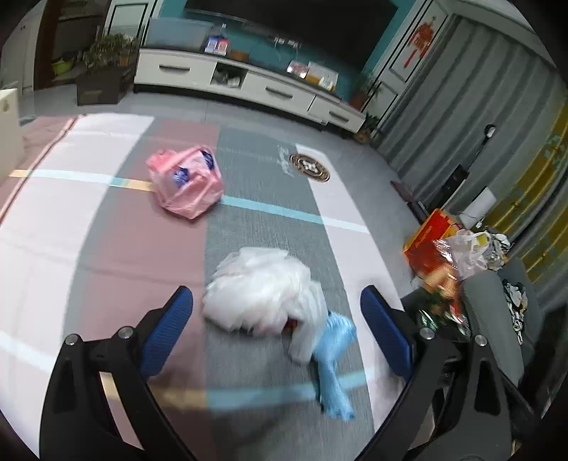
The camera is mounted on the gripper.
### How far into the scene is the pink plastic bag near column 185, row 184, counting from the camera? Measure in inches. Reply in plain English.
The range from the camera to the pink plastic bag near column 185, row 184 is 7.3 inches.

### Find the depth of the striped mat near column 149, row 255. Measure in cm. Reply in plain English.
The striped mat near column 149, row 255 has a depth from the camera of 17.2 centimetres.

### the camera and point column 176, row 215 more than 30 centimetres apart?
nope

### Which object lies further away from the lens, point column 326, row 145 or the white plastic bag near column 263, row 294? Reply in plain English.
Of point column 326, row 145 and the white plastic bag near column 263, row 294, the more distant from the viewpoint is point column 326, row 145.

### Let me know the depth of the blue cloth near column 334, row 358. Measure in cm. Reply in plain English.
The distance from the camera to the blue cloth near column 334, row 358 is 14.8 centimetres.

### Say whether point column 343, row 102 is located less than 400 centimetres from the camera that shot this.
yep

